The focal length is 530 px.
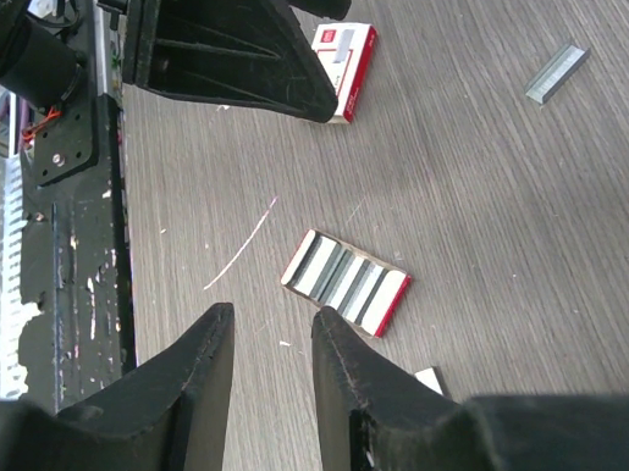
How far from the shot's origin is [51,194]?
446 mm

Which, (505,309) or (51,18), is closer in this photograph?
(505,309)

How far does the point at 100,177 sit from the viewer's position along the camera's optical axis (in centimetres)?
43.1

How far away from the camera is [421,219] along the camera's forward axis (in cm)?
30.9

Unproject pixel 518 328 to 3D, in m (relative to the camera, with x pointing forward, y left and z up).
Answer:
(0.270, -0.102, -0.047)

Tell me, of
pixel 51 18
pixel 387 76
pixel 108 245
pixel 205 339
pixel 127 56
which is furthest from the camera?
pixel 51 18

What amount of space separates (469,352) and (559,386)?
0.143ft

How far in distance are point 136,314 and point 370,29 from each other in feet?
0.833

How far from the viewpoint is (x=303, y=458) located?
0.961 ft

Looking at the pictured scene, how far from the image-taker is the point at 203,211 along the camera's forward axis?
37.7 cm

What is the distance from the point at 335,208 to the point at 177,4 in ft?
0.562

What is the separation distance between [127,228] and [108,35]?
214mm

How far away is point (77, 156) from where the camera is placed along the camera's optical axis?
440 millimetres

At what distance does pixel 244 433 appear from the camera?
0.311 m

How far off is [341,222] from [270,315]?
0.239ft

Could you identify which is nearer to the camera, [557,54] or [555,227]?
[555,227]

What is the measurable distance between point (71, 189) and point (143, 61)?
29.1cm

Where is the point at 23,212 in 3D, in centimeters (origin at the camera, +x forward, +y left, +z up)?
(45.3, 25.9, 2.0)

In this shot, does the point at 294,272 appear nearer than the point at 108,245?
Yes

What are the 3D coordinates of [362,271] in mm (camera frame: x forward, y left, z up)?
(310, -27, -21)

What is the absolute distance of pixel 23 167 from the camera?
18.49 inches

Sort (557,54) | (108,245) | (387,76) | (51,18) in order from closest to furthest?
(557,54)
(387,76)
(108,245)
(51,18)

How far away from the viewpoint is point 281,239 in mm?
343
